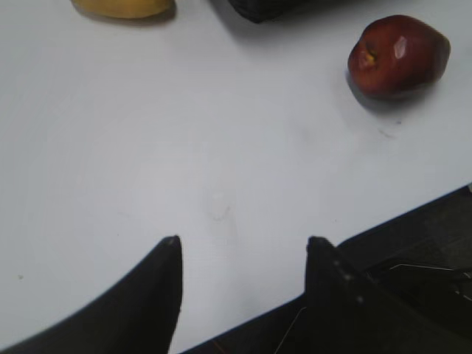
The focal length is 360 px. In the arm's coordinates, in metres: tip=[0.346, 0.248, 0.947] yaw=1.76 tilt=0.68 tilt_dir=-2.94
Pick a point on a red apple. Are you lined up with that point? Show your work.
Red apple: pixel (399, 57)
Where the gripper would land if it went straight down: (241, 273)
Gap right in the image ≈ 0.131 m
Gap up in the image ≈ 0.172 m
Image right, in the arm's axes = (cos(yaw), sin(yaw)) = (cos(1.76), sin(1.76)) = (-0.188, 0.982)
Image up, in the arm's axes = (-sin(yaw), cos(yaw)) = (-0.982, -0.188)
Move = gap right · image right + gap up · image up = 0.131 · (-0.188, 0.982) + 0.172 · (-0.982, -0.188) = (-0.194, 0.096) m
Target = tip + move = (0.346, 0.248) + (-0.194, 0.096) = (0.152, 0.344) m
Length of the move = √((-0.194)² + 0.096²) = 0.216 m
Lined up (within 0.02 m)? 0.216 ≥ 0.02, so no
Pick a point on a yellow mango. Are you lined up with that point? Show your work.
Yellow mango: pixel (128, 11)
Where the gripper would land if it went straight down: (241, 273)
Gap right in the image ≈ -0.115 m
Gap up in the image ≈ 0.258 m
Image right, in the arm's axes = (cos(yaw), sin(yaw)) = (cos(1.76), sin(1.76)) = (-0.188, 0.982)
Image up, in the arm's axes = (-sin(yaw), cos(yaw)) = (-0.982, -0.188)
Move = gap right · image right + gap up · image up = -0.115 · (-0.188, 0.982) + 0.258 · (-0.982, -0.188) = (-0.232, -0.161) m
Target = tip + move = (0.346, 0.248) + (-0.232, -0.161) = (0.114, 0.087) m
Length of the move = √((-0.232)² + (-0.161)²) = 0.282 m
Lined up (within 0.02 m)? 0.282 ≥ 0.02, so no
